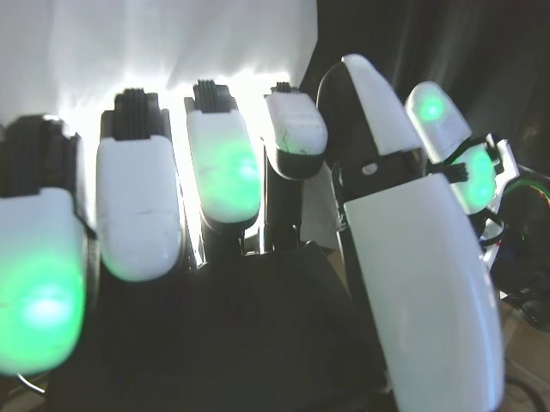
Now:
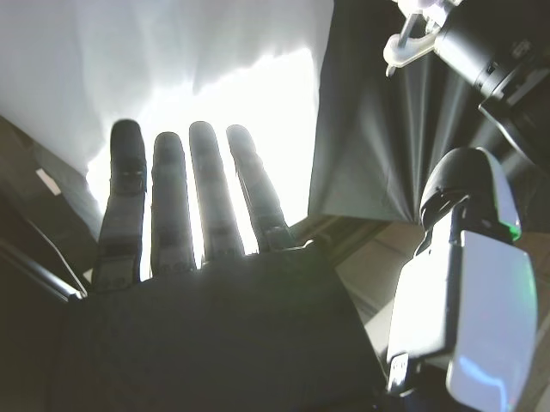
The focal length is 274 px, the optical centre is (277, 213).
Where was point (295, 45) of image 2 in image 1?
[276, 66]
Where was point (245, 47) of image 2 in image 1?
[228, 56]
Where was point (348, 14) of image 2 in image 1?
[328, 49]
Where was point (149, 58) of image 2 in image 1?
[127, 44]
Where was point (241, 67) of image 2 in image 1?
[221, 74]
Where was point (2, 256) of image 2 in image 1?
out of view
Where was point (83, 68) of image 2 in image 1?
[50, 36]
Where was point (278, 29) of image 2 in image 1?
[263, 47]
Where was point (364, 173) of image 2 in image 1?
[321, 199]
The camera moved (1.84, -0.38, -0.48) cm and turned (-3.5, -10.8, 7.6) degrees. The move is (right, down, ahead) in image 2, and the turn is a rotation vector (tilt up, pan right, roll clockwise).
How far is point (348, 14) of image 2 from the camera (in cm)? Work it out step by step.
Match in image 1: (328, 49)
Lens distortion: too large to triangulate
Depth by eye ~ 46.6 cm
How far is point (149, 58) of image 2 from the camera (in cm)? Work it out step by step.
Match in image 1: (127, 44)
Lens distortion: too large to triangulate
Depth by eye ~ 34.3 cm
